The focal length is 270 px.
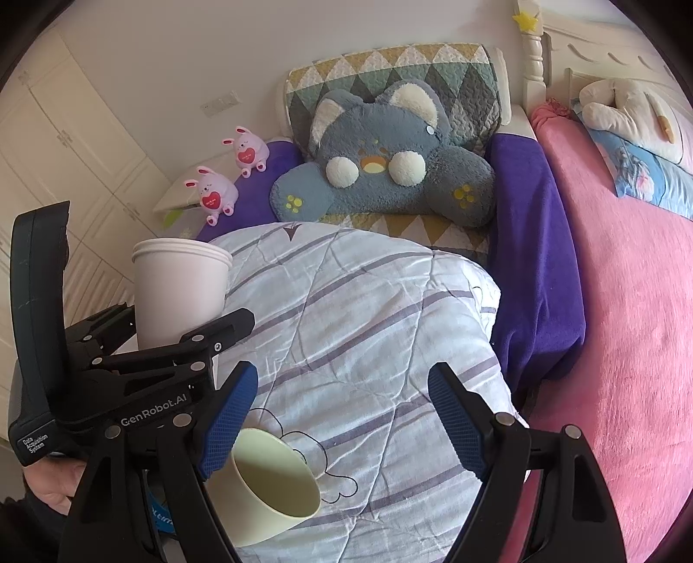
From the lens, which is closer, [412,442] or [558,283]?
[412,442]

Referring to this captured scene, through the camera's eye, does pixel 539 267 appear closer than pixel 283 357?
No

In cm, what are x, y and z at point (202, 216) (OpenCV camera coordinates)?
(-60.0, -34.8, 100.4)

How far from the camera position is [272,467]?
0.168m

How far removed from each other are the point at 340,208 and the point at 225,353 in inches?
23.78

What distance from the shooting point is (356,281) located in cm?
24.8

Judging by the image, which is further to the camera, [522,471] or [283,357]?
[283,357]

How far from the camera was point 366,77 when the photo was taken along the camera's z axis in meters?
0.588

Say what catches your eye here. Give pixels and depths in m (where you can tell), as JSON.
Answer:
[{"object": "striped white quilt", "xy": [368, 329], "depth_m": 0.220}, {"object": "pink blanket", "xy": [627, 302]}, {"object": "pale yellow-green cup", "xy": [268, 481]}, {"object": "grey plush cushion", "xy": [385, 164], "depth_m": 0.619}]

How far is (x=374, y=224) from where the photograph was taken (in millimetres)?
739

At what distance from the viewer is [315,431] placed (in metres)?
0.193

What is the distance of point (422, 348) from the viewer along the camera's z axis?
199 millimetres

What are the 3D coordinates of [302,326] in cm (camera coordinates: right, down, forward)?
(-3.6, 2.7, 24.6)

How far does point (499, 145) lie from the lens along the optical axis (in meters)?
0.490

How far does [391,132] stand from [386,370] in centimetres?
60.8

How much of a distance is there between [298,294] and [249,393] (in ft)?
0.548

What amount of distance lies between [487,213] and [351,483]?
1.917 ft

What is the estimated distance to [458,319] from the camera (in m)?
0.204
